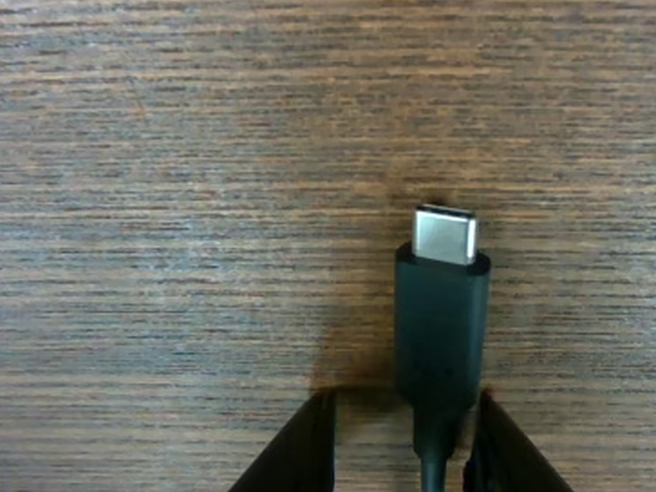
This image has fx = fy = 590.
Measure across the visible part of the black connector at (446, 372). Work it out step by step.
True size: about 1.2 cm
Opposite edges: (396, 371), (479, 374)
Apparent size = sqrt((479 - 396)^2 + (374 - 371)^2) = 83 px
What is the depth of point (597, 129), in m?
0.068
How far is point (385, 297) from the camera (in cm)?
8.0
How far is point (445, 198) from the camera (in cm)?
7.3
